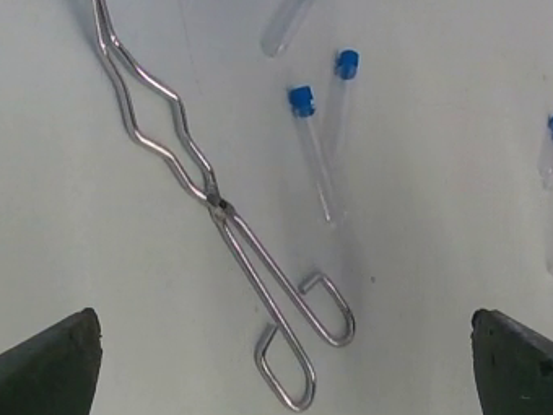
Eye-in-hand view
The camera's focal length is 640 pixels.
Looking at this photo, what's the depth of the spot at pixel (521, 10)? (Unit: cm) I'd estimate 68.2 centimetres.
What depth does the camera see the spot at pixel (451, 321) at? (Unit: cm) Close to 46.3 centimetres.
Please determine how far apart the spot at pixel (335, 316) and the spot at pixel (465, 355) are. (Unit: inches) Estimated: 5.9 inches.
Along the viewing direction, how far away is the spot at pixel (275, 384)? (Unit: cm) It's 32.8 centimetres away.
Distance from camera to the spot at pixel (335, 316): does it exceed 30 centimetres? Yes.
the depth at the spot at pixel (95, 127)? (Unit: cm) Looks like 29.0 centimetres.
